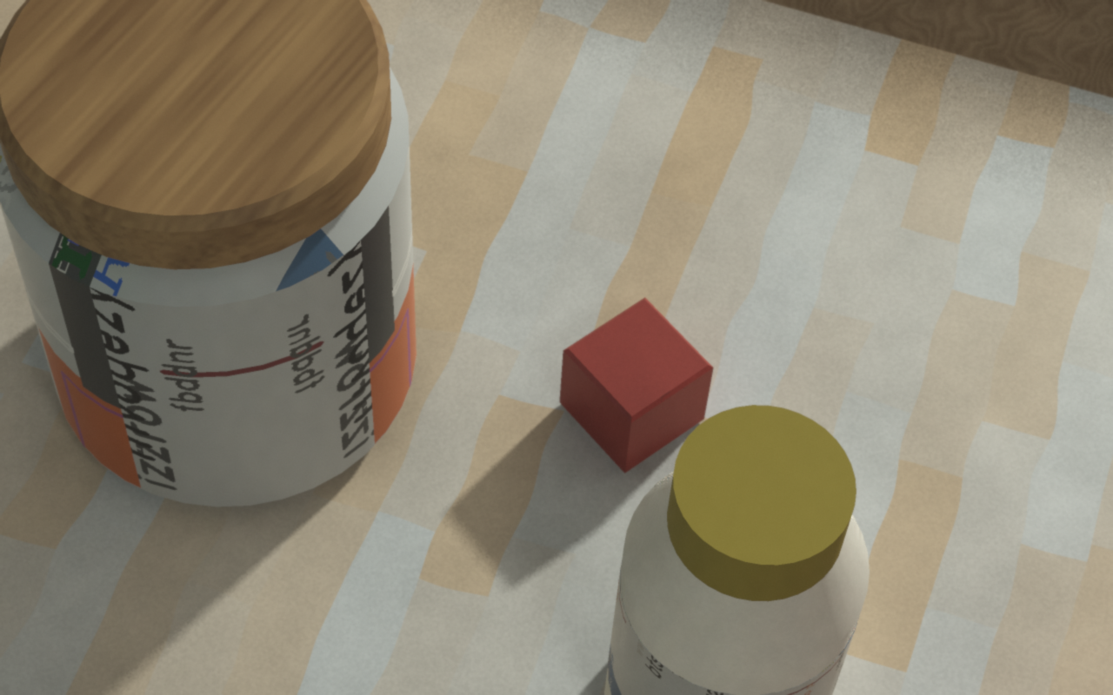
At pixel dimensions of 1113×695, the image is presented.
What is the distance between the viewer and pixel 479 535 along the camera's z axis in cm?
44.3

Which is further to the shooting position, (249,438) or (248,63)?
(249,438)

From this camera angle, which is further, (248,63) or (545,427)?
(545,427)

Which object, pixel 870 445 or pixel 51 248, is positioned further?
pixel 870 445

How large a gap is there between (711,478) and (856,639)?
98mm

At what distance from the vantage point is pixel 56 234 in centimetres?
38.0

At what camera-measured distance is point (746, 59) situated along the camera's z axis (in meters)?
0.52

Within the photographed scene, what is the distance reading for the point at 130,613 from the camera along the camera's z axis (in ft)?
1.41

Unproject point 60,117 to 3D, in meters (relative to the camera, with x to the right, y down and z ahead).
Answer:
(-0.086, -0.040, 0.374)

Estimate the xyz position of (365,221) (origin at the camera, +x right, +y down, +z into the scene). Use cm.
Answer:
(-3.4, -2.3, 38.7)

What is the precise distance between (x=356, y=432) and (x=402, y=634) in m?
0.04

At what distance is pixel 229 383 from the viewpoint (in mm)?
399

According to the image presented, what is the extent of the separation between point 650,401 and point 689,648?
85 millimetres

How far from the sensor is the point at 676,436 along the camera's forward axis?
1.495 ft

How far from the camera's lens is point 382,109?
38.0 cm

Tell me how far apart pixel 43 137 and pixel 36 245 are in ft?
0.07

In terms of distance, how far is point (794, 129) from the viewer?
0.51 metres
